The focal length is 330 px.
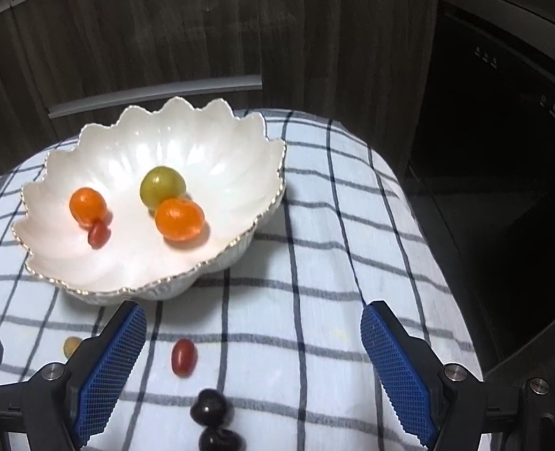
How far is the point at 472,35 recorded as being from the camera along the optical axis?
45.7cm

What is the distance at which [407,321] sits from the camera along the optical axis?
9.64 inches

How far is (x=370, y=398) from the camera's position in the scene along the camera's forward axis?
0.200 metres

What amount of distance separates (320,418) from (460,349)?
12.1 cm

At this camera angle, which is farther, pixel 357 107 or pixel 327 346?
pixel 357 107

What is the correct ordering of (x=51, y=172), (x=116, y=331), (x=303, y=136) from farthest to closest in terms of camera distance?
(x=303, y=136) > (x=51, y=172) > (x=116, y=331)

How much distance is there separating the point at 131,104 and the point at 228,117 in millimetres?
483

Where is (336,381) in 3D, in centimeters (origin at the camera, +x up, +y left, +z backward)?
(-11.3, -4.4, -21.9)

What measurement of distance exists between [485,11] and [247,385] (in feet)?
2.104

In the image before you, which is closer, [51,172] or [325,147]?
[51,172]

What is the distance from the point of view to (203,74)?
2.243 feet

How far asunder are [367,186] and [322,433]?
0.827 ft

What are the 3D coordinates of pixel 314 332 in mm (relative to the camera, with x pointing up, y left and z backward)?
(-83, -30, -247)

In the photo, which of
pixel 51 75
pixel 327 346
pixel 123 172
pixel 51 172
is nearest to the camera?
pixel 327 346

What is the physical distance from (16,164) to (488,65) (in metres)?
1.248

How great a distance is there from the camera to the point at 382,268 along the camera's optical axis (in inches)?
11.11

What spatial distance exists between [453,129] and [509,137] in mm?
189

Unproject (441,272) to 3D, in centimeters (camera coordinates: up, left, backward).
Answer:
(-4.4, -15.1, -27.6)

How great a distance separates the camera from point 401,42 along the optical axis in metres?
0.643

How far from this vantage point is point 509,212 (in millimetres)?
469

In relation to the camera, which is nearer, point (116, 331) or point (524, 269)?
point (116, 331)

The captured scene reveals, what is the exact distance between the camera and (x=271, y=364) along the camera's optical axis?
232 mm

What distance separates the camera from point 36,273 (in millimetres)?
208
